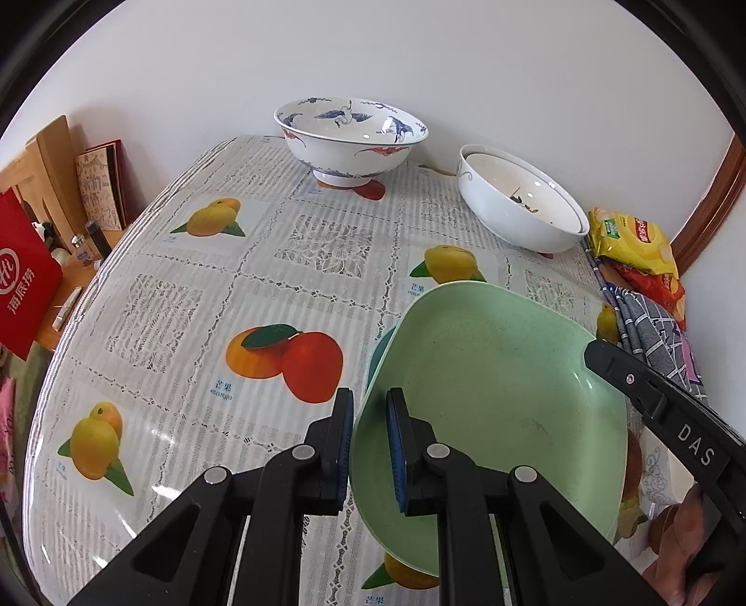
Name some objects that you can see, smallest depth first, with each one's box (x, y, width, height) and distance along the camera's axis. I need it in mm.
white bowl: [274, 97, 154, 90], 224 mm
white bowl: [457, 145, 132, 108], 278 mm

